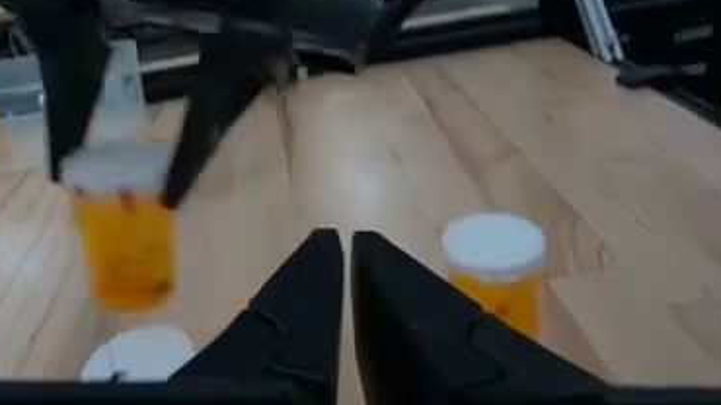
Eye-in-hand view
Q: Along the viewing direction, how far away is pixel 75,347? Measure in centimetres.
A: Pixel 75,347 sits about 35.5 centimetres away.
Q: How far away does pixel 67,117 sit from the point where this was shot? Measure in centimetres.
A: 26.0 centimetres, roughly.
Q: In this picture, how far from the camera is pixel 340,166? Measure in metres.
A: I'd say 0.525 metres.
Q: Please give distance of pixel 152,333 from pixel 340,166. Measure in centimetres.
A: About 28.5 centimetres apart.
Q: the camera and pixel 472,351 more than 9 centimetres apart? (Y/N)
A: N
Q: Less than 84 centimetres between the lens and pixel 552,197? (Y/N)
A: Y
